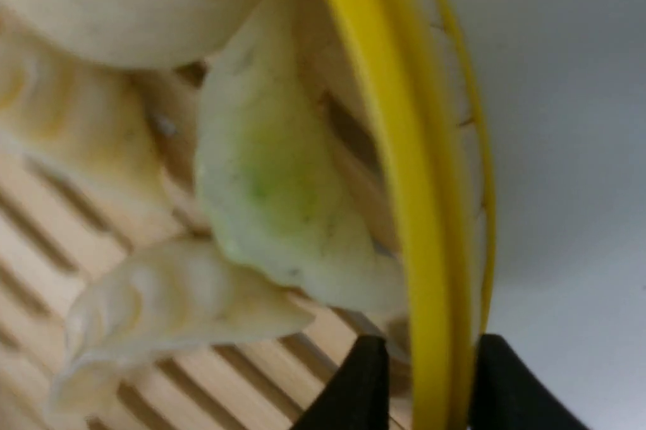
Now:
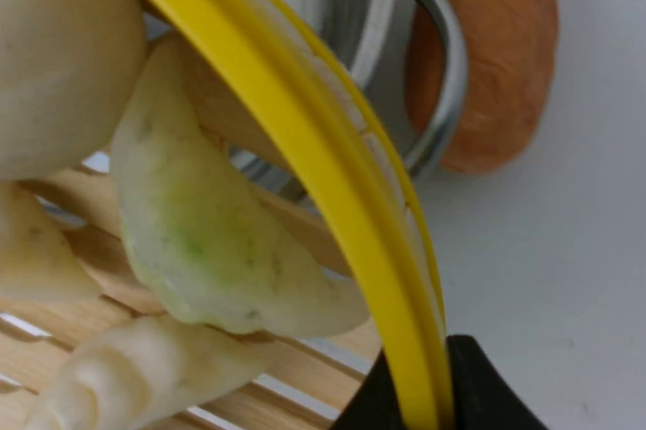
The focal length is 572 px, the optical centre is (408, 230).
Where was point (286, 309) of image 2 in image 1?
moved
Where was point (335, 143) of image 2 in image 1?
moved
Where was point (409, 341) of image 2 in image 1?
moved
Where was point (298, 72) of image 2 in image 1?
moved
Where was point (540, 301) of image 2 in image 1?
out of view
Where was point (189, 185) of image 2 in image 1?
moved
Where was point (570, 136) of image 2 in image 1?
out of view
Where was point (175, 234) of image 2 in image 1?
moved
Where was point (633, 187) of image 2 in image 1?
out of view
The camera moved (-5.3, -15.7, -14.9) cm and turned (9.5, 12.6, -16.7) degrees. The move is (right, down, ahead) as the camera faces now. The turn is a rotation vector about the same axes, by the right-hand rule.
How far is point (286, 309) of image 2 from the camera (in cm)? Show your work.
In image 1: it moved, so can't triangulate
Estimated depth ~ 12.3 cm
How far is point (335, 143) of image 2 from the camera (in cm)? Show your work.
In image 1: it moved, so can't triangulate
Estimated depth ~ 6.9 cm
